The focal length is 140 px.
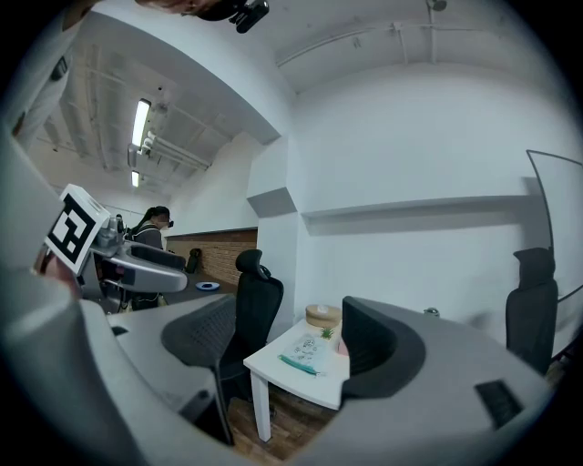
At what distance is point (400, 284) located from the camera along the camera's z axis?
27.35 inches

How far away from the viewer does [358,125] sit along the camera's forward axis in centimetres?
84.8

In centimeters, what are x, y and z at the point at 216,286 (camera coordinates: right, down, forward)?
(-79.0, 59.8, 129.2)

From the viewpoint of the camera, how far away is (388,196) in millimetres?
689

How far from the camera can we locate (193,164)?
7.168ft

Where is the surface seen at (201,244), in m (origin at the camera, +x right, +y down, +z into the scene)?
(-1.549, 0.255, 2.139)

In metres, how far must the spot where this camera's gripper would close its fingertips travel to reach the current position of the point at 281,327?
0.989

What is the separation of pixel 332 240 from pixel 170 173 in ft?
14.114

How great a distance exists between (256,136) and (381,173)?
3.309ft

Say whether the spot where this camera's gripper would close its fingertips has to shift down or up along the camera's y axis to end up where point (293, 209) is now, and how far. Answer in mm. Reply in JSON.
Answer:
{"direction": "up", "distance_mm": 196}

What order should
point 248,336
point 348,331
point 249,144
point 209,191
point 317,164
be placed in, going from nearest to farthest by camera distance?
point 348,331, point 248,336, point 317,164, point 249,144, point 209,191

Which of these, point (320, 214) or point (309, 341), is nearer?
point (309, 341)

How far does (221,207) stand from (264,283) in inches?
51.15

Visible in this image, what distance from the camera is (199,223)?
6.740 ft

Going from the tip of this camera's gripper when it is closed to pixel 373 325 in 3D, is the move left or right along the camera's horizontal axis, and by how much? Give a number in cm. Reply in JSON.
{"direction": "right", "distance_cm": 4.8}

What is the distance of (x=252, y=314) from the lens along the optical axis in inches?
31.05

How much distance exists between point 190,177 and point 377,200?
13.058 ft

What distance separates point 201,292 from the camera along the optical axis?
1.101m

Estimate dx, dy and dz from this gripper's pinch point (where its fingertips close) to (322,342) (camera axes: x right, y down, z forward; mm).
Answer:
(133, 410, 358)

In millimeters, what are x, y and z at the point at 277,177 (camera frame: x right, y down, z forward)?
(-97, -366, 933)

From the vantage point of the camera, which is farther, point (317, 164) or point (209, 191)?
point (209, 191)

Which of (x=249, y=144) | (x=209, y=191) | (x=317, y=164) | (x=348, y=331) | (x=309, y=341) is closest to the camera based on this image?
(x=348, y=331)

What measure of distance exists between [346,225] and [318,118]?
3.326ft

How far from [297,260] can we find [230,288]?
35.59 inches

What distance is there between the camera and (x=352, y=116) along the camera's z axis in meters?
0.882

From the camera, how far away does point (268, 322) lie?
2.258ft

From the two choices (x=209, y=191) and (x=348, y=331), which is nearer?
(x=348, y=331)
